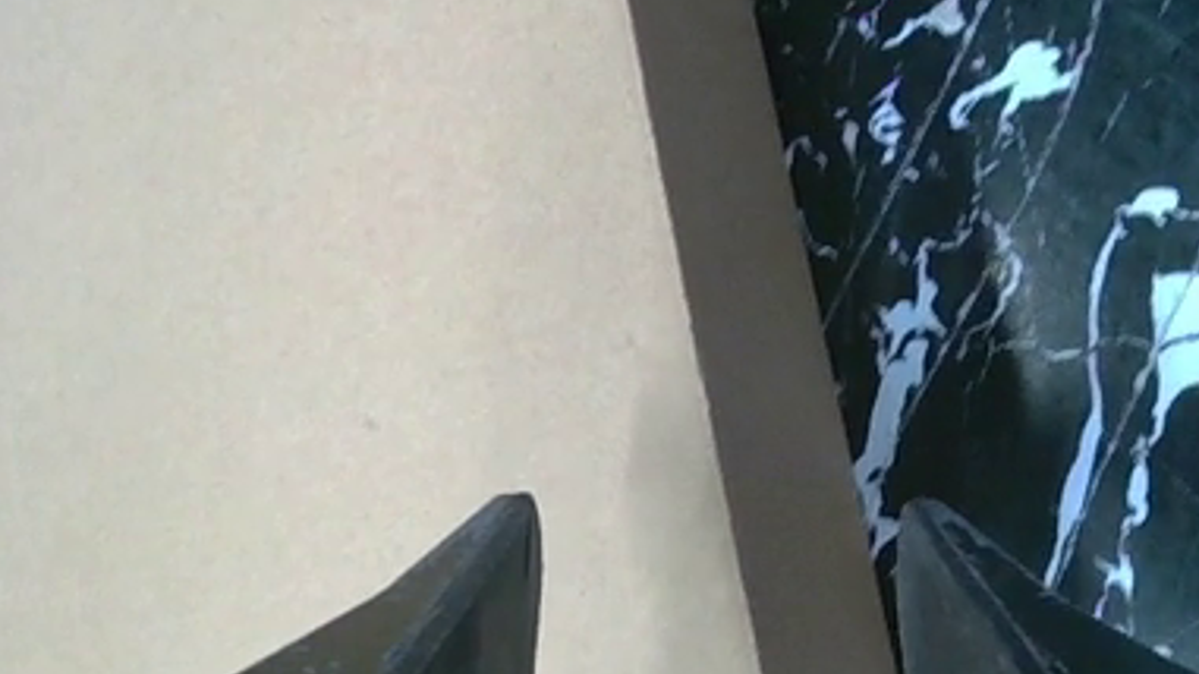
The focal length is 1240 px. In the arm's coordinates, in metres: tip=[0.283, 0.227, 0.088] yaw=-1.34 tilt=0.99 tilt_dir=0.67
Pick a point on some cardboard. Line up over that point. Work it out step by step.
Cardboard: at (287, 114)
Spot straight below the gripper: (959, 471)
Error right in the image ~ -0.088 m
Error up in the image ~ 0.061 m
Image right, in the arm's axes = (cos(yaw), sin(yaw)) = (cos(-1.34), sin(-1.34)) = (0.229, -0.973)
Image up, in the arm's axes = (-sin(yaw), cos(yaw)) = (0.973, 0.229)
Move = error right * image right + error up * image up = -0.088 * (0.229, -0.973) + 0.061 * (0.973, 0.229) = (0.039, 0.100) m
Target = tip + move = (0.283, 0.227) + (0.039, 0.100) = (0.322, 0.327) m
Distance to move = sqrt(0.039**2 + 0.100**2) = 0.107 m
Lined up to begin with (within 0.02 m)? 0.107 >= 0.02, so no
